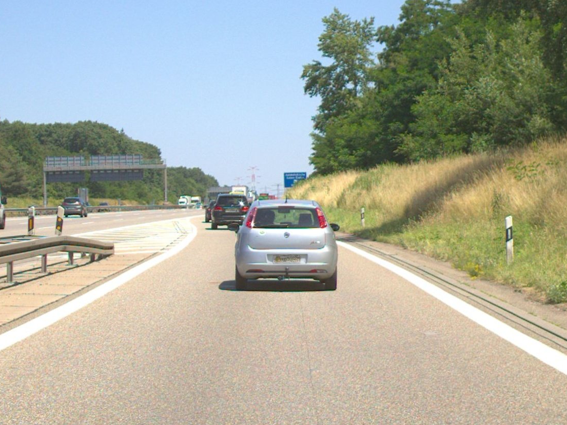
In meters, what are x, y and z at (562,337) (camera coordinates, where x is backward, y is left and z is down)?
(-19.06, -3.02, 1.34)

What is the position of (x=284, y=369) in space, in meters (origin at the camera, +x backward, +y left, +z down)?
(-15.29, -0.01, 1.36)

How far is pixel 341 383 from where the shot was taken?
14.3 meters

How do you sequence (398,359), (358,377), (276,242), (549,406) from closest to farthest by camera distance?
1. (549,406)
2. (358,377)
3. (398,359)
4. (276,242)

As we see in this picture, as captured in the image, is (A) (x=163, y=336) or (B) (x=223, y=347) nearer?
(B) (x=223, y=347)

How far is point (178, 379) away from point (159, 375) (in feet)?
1.52

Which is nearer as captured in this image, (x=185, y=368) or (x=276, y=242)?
(x=185, y=368)

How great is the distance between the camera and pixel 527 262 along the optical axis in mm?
32947

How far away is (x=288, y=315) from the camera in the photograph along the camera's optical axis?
22316 mm

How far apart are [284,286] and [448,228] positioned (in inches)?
976

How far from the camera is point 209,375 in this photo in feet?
48.6

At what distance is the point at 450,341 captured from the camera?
18485 millimetres

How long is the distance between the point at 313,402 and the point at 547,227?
88.1 ft

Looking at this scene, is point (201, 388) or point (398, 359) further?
point (398, 359)

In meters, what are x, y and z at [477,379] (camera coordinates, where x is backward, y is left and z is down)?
(-14.61, -1.61, 1.38)

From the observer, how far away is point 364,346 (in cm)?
1782

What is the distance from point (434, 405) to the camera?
504 inches

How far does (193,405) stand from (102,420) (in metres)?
0.98

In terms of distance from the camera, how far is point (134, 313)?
2244 cm

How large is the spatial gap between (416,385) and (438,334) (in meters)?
5.31

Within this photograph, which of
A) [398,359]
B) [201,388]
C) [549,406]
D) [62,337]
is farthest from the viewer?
[62,337]

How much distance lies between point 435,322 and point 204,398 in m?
8.22

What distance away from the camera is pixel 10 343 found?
17.7 m
